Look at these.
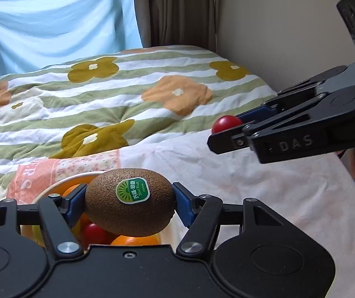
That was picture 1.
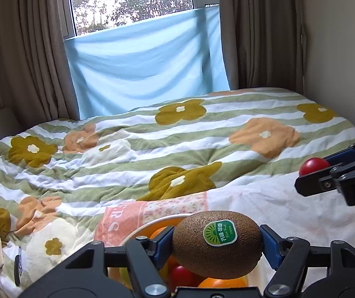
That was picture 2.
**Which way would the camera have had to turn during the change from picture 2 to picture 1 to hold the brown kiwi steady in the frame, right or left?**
left

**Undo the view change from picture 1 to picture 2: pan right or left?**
right

